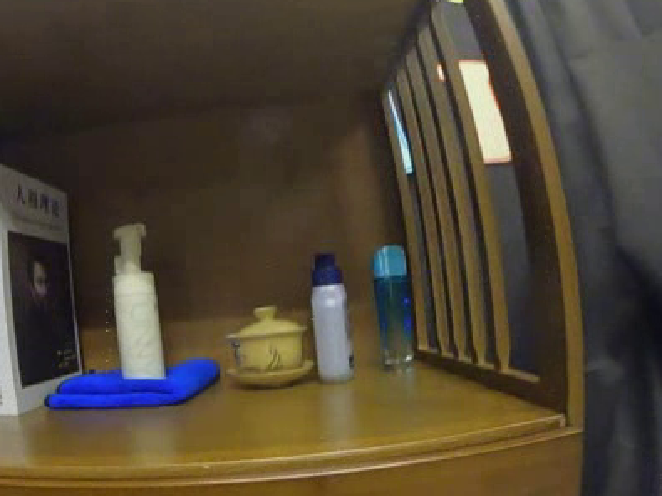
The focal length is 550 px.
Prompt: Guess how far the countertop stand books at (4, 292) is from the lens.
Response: 16.0 inches

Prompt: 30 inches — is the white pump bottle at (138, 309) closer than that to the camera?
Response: yes

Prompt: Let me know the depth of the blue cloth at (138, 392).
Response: 16.7 inches

